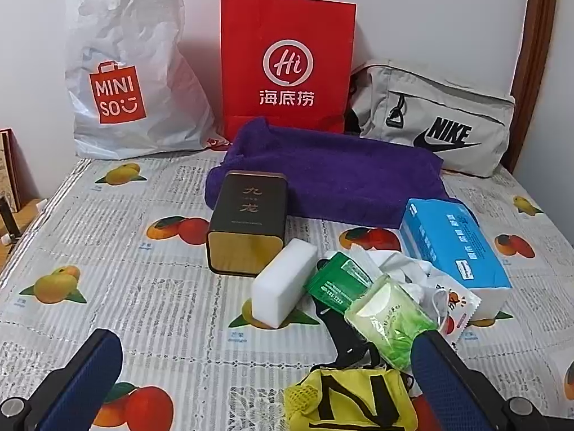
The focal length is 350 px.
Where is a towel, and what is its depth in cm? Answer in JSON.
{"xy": [343, 179], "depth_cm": 54.3}
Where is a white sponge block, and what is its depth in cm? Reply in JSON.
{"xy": [277, 288], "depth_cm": 30.5}
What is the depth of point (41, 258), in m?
0.376
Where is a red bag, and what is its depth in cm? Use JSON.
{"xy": [284, 48], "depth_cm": 52.4}
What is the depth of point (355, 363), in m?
0.287
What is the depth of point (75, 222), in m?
0.436
